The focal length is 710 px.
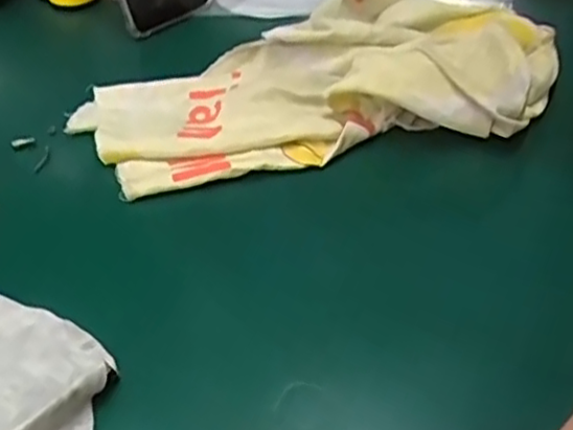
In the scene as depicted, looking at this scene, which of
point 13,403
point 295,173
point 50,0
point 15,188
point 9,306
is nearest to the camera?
point 13,403

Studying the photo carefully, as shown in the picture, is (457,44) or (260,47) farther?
(260,47)

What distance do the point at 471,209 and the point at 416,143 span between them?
0.05 metres

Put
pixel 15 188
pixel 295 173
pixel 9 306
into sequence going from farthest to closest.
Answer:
pixel 15 188 → pixel 295 173 → pixel 9 306

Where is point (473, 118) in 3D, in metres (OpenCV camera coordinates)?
(0.108, -0.056, 0.414)

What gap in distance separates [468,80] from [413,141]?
4.7 centimetres

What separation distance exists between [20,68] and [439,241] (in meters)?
0.39

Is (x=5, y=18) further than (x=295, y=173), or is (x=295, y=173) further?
(x=5, y=18)

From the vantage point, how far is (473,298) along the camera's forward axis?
1.415 feet

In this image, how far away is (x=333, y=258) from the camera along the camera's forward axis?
0.44 meters

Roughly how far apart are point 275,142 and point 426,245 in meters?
0.11

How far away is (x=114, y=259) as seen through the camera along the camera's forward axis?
0.45 meters

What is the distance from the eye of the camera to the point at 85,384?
288mm

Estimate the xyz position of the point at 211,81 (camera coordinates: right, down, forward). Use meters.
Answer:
(-0.050, -0.089, 0.468)

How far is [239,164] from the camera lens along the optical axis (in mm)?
404

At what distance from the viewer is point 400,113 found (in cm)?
42.0

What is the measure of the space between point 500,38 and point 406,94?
0.247 ft

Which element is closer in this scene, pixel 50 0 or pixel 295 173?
pixel 295 173

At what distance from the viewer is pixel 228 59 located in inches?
19.35

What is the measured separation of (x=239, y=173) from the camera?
15.89 inches

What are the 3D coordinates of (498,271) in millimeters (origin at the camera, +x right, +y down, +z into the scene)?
(123, 33, 415)

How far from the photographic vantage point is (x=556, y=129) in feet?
1.45

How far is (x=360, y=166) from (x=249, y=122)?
74 millimetres
